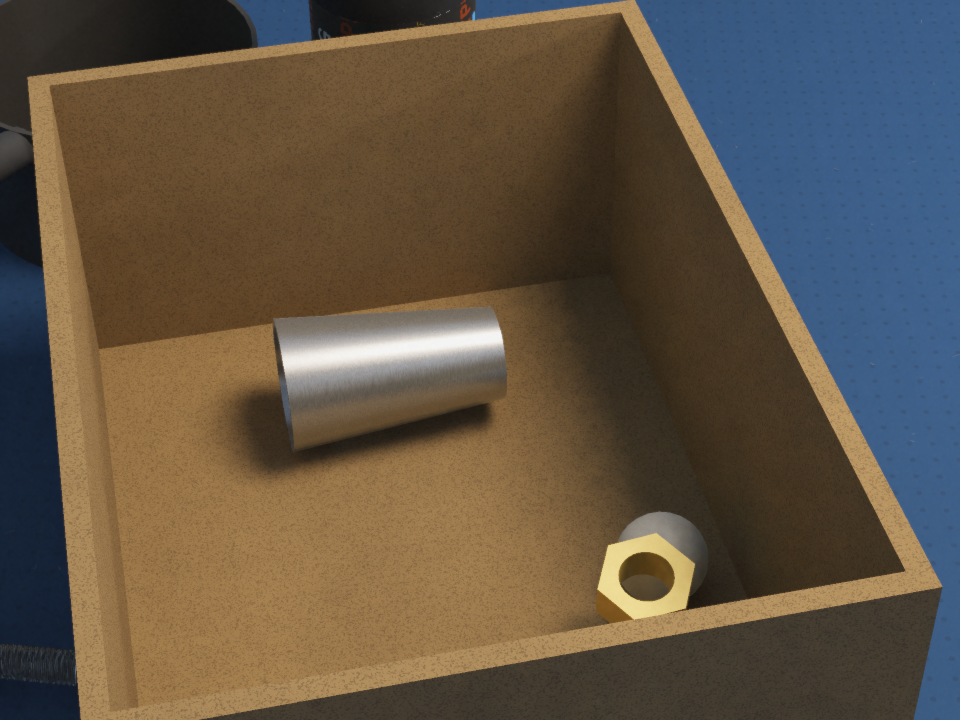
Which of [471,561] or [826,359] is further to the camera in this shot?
[826,359]

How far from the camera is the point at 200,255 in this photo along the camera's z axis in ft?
3.335

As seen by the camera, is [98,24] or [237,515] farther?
[98,24]

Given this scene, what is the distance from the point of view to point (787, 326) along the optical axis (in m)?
0.795

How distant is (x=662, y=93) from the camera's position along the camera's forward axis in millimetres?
920

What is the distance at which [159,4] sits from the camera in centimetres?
116.2

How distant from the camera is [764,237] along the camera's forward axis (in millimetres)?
1112

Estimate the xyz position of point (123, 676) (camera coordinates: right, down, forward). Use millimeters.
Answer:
(-141, 125, 775)

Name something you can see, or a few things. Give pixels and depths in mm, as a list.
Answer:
- cup (384, 369): 949 mm

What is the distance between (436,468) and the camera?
973 mm

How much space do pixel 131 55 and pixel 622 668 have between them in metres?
0.638

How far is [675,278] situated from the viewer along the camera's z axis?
94.8 cm

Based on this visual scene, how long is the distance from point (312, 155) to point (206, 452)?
0.520 feet

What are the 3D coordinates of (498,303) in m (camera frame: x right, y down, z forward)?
(0.010, -0.031, 1.067)

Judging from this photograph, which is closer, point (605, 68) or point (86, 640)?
point (86, 640)

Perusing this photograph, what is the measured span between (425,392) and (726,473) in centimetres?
15.3

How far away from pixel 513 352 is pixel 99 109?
9.82 inches

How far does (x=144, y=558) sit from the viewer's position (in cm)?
93.0
